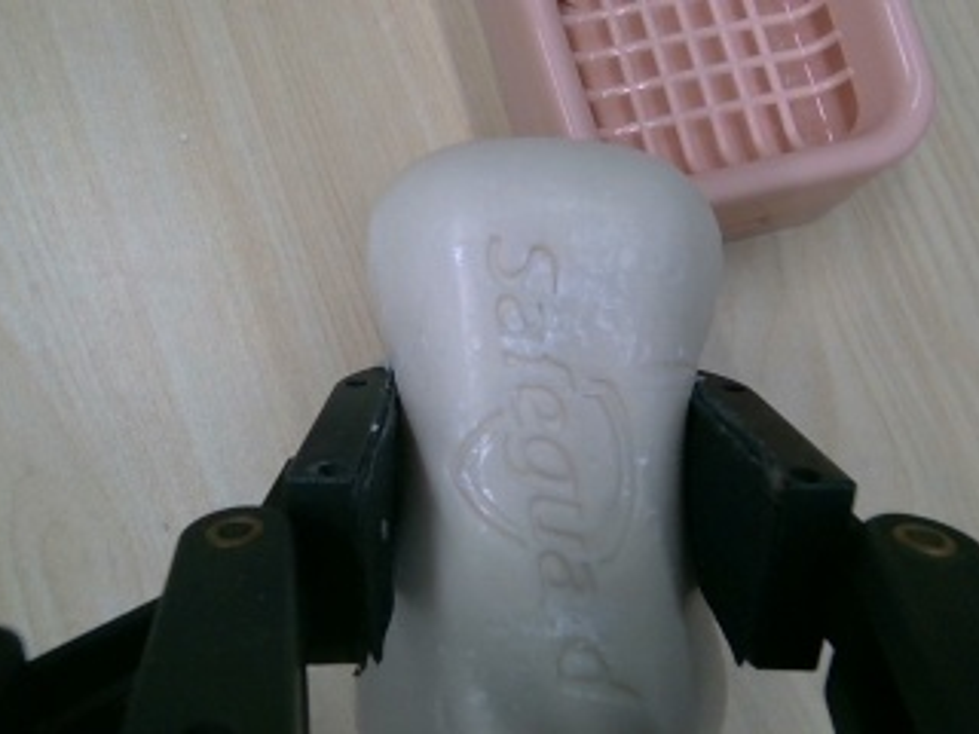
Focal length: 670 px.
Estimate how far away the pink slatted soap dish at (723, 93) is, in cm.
14.7
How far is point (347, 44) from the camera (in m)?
0.171
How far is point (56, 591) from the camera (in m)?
0.150
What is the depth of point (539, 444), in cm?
6.7
